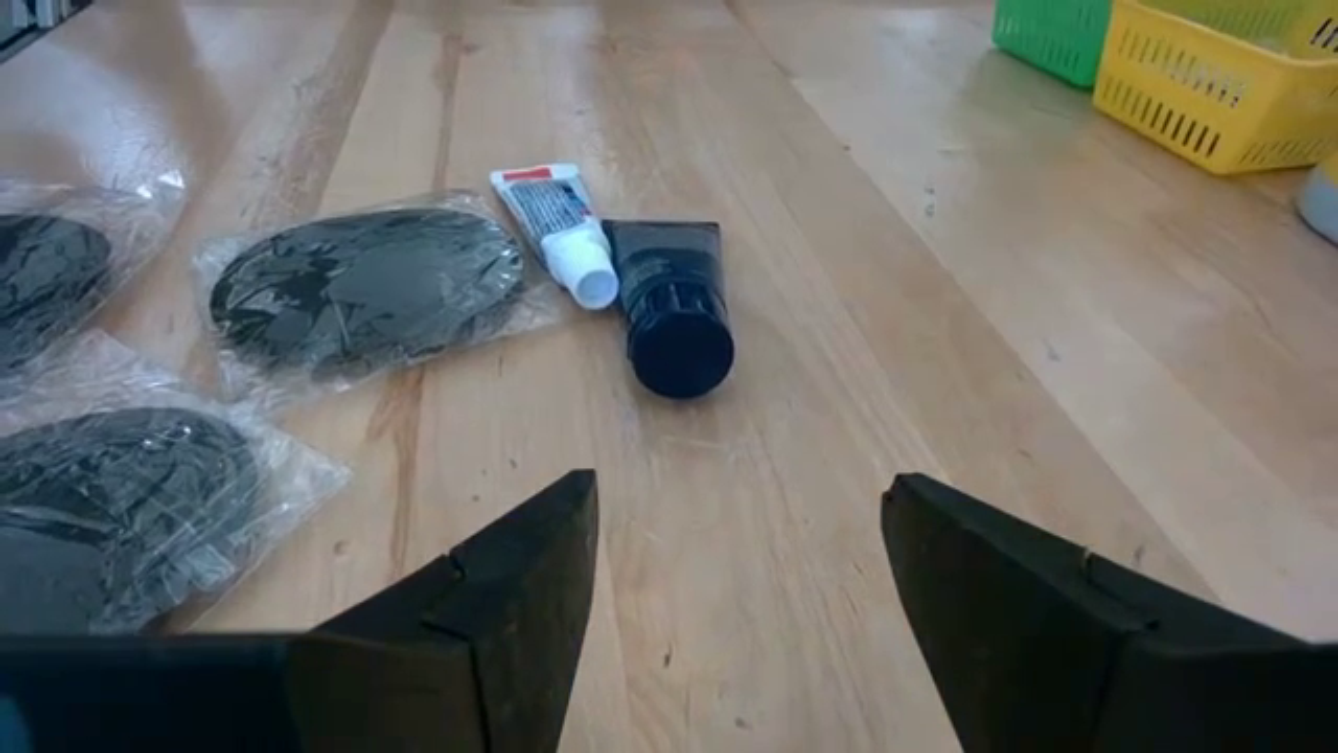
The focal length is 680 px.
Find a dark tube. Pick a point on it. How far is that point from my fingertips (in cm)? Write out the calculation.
Where the fingertips would meet: at (738, 496), depth ≈ 10.9 cm
Dark tube: at (670, 304), depth ≈ 19.3 cm
Forward = object depth − fingertip depth = 19.3 − 10.9 = 8.4 cm
Right of the fingertips ≈ -1.1 cm
Down from the fingertips ≈ -4.0 cm
Total distance = √(forward² + right² + down²) = √(8.4² + (-1.1)² + (-4.0)²) = 9.4 cm
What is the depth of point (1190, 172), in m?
0.336
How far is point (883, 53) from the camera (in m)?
0.443
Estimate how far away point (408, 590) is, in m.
0.067
